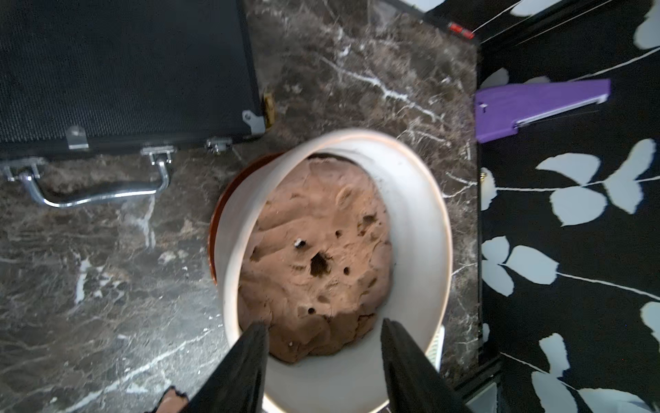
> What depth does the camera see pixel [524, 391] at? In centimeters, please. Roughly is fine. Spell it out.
Fifty-five centimetres.
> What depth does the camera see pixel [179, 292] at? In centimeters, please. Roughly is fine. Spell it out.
Twenty-six centimetres.
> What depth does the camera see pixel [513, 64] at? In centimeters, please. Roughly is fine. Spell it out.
Fifty-four centimetres.
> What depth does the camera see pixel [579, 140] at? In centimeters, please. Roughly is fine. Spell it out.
Forty-six centimetres.
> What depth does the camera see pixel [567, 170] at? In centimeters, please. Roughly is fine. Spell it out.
Forty-seven centimetres.
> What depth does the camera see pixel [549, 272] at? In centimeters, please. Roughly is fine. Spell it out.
Fifty-one centimetres.
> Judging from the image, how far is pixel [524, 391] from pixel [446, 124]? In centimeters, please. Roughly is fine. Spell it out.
Sixty-one centimetres.
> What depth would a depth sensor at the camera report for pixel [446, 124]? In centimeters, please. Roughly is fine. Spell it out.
Forty-eight centimetres.
